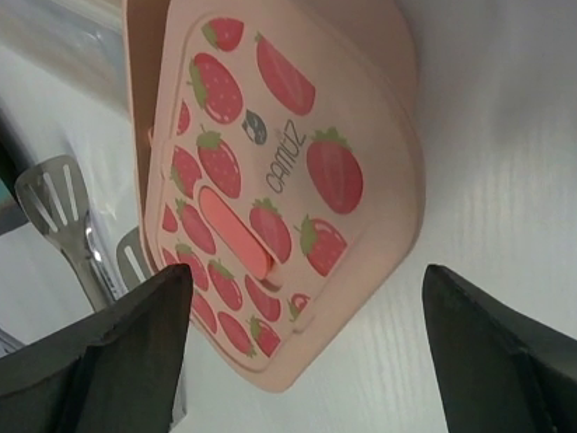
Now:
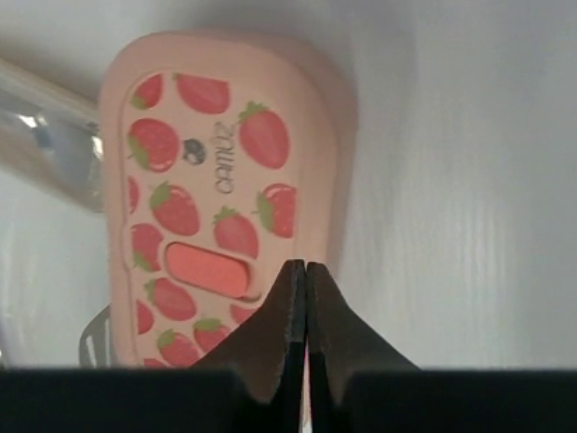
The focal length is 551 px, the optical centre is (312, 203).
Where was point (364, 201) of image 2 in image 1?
hidden
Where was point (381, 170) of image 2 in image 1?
hidden
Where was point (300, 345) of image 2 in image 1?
on the gripper
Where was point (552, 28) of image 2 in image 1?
out of view
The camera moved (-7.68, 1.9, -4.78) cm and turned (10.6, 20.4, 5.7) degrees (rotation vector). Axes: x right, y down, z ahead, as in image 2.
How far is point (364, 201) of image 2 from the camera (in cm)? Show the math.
Match in image 1: hidden, so can't triangulate
Depth ≈ 25.2 cm
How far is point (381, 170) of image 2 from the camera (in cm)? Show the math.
Match in image 1: hidden, so can't triangulate
Depth ≈ 24.4 cm
